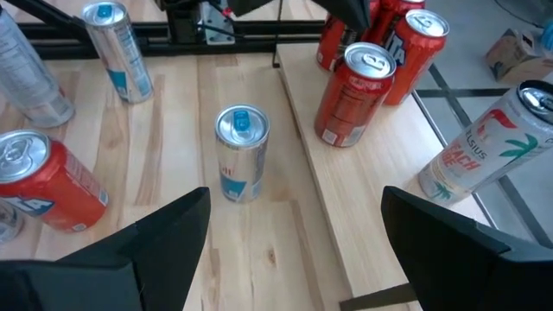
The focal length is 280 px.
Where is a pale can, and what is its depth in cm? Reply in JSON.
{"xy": [505, 138], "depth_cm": 24.1}
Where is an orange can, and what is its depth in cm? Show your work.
Position in the image: (50, 188)
Edge pixels: (31, 215), (65, 147)
Size in pixels = √((65 - 31)² + (215 - 147)²) = 76 px
True size ≈ 7.0 cm
Distance = focal length × true size / size in pixels = 280 × 7.0 / 76 = 25.8 cm
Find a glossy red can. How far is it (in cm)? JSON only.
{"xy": [361, 79], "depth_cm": 27.6}
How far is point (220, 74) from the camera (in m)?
0.486
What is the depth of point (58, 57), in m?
0.459
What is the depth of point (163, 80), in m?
0.464
